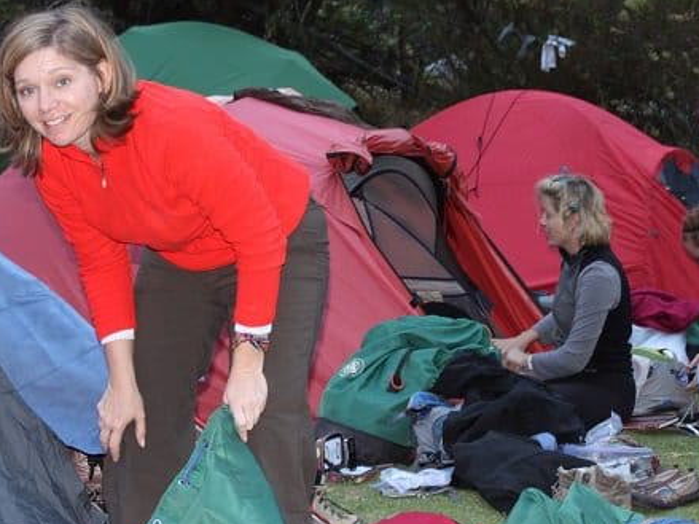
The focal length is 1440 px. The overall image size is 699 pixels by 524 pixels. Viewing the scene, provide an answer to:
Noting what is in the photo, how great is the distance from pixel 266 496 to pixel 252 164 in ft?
2.39

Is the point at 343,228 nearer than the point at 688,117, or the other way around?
the point at 343,228

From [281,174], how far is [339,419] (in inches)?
95.8

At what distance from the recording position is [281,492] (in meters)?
3.22

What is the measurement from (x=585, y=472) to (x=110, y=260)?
208cm

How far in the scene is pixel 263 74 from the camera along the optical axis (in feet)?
34.3

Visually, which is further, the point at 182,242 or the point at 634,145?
the point at 634,145

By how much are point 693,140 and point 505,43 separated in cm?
167

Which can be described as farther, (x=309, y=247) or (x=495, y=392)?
(x=495, y=392)

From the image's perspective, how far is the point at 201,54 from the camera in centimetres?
1063

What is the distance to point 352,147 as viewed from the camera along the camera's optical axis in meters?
6.46

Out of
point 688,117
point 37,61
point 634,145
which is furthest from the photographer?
point 688,117

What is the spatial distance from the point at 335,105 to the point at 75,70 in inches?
189

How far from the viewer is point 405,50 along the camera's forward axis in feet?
40.7

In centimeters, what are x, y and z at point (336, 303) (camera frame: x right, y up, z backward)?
(-5, -18, -622)

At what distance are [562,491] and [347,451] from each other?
0.98 meters

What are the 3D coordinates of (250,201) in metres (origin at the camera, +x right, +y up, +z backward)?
(-0.21, 0.13, -3.01)

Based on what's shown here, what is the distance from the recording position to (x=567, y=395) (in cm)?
555

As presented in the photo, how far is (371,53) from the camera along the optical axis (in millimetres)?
13154

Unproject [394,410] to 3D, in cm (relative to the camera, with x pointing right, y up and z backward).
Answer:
(17, -57, -550)

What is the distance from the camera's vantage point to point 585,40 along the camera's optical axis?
10.7 m

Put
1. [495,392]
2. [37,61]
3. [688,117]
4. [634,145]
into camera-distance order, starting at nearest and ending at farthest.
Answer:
[37,61] < [495,392] < [634,145] < [688,117]

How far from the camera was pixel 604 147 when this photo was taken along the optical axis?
8401 millimetres
